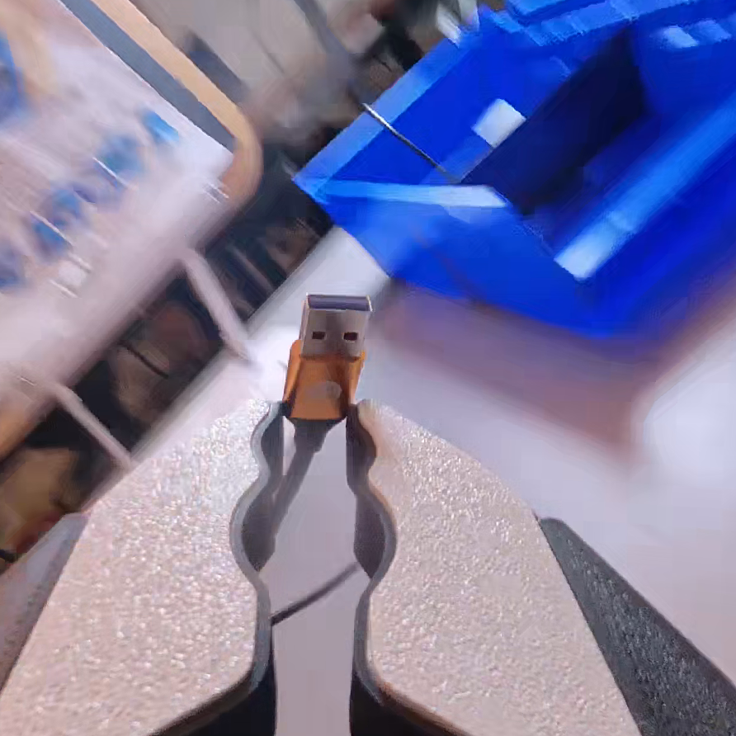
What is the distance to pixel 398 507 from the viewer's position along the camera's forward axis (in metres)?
0.10

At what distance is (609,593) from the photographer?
83 millimetres

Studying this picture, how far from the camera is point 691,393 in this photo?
1.008 feet

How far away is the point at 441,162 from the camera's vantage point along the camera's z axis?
0.60 meters

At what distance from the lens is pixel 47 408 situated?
155.9 cm

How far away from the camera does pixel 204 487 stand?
0.10 metres

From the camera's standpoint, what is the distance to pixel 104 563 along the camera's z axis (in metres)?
0.08

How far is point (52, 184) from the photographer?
0.44 m
